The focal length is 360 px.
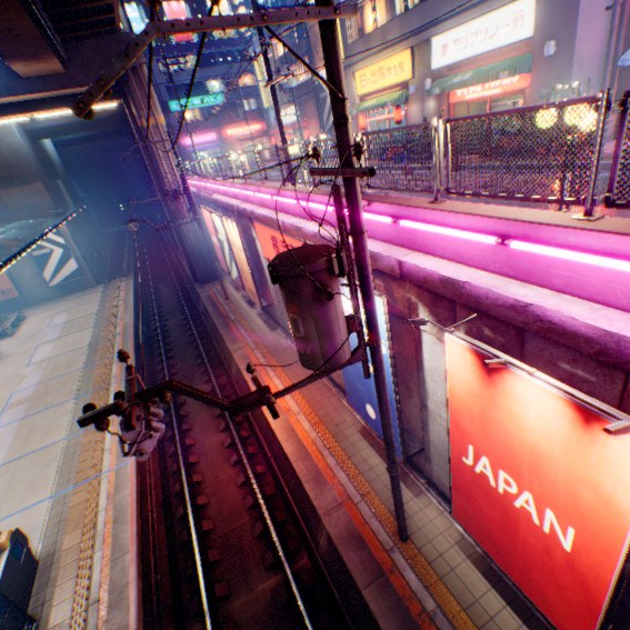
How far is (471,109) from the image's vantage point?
18599 mm

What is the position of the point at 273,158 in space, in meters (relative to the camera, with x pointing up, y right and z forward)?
(20.42, -5.26, 47.02)

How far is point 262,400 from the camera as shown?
516cm

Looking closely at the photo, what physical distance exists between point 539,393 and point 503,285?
1503mm

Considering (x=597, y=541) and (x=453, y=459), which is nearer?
(x=597, y=541)

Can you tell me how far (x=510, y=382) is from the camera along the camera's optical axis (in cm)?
427

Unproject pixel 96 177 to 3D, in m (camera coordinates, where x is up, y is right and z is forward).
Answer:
(26.88, -42.68, 71.72)

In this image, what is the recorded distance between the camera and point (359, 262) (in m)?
5.03

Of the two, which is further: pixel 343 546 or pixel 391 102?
pixel 391 102

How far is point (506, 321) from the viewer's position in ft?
15.1

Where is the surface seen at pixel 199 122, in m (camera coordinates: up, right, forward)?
(27.40, -16.39, 51.90)

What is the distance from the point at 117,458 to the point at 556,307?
13.9 metres

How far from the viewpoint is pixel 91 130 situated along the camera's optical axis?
110ft

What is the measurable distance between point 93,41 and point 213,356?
60.6 ft

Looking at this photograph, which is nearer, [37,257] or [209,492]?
[209,492]

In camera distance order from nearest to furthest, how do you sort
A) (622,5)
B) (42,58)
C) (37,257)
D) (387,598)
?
(387,598) → (622,5) → (42,58) → (37,257)

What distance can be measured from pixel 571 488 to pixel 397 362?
449cm

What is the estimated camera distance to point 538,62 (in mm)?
13117

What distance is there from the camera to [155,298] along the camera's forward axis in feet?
97.6

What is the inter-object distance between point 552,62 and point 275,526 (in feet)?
59.9

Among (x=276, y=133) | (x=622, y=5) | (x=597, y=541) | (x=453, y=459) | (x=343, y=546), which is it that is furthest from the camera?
(x=276, y=133)

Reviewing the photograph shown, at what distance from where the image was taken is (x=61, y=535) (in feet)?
33.6

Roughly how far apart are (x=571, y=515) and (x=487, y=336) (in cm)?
241
